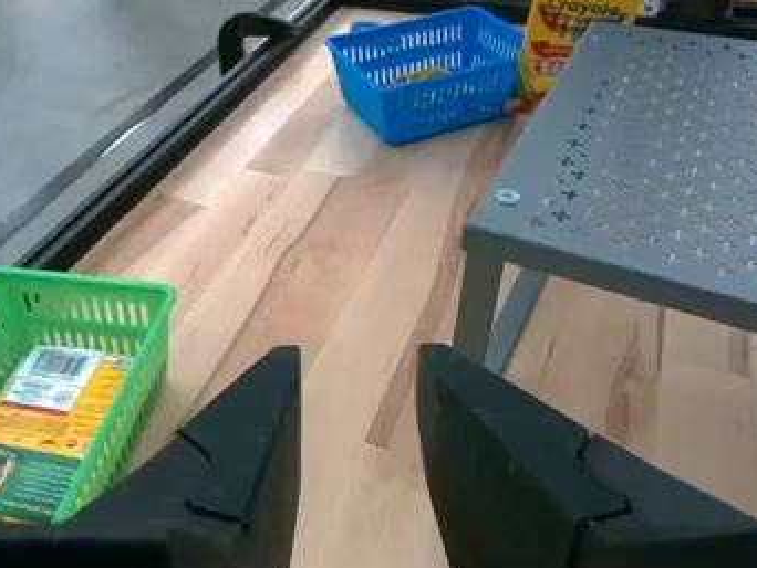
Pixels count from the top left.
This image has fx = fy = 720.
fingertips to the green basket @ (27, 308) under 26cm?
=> No
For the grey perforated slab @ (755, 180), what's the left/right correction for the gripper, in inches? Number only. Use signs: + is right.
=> +6.8
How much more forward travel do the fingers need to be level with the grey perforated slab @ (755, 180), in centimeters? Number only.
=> 17.9
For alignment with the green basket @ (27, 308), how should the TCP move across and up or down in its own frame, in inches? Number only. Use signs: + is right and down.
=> -6.3, +4.4
